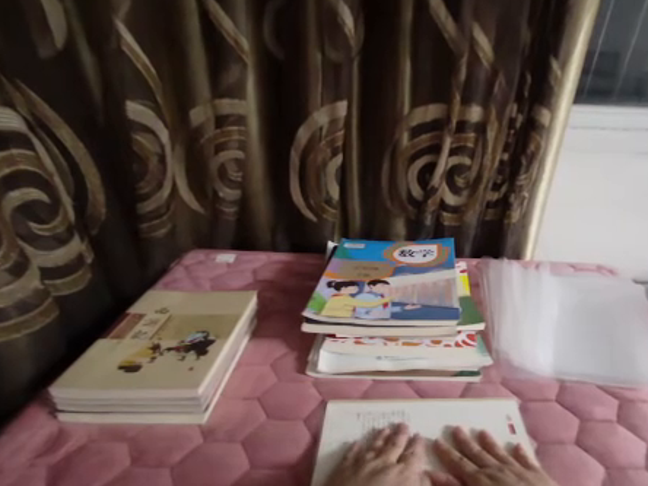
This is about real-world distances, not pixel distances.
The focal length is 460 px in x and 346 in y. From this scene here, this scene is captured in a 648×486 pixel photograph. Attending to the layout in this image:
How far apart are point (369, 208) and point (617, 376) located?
534 mm

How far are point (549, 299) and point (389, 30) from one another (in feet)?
1.801

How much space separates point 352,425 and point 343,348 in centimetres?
12.3

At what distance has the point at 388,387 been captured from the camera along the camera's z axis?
20.43 inches

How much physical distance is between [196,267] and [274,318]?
229 mm

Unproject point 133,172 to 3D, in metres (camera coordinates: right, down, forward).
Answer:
(-0.246, -0.123, 0.683)

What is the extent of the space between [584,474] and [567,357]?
7.15 inches

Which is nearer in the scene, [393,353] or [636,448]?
[636,448]

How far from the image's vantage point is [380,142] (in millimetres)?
745

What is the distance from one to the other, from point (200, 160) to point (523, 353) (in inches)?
23.87

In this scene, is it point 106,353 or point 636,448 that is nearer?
point 636,448

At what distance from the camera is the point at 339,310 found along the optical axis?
0.563m

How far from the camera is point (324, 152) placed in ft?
2.373

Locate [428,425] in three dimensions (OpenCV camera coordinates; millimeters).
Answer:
(110, 254, 453)

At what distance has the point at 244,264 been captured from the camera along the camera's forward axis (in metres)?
0.843

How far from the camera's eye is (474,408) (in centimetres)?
47.4

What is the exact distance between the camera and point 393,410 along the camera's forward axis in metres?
0.481

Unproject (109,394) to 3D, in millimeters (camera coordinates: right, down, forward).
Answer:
(-209, 203, 494)

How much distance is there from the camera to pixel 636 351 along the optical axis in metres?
0.518

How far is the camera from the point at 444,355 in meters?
0.531
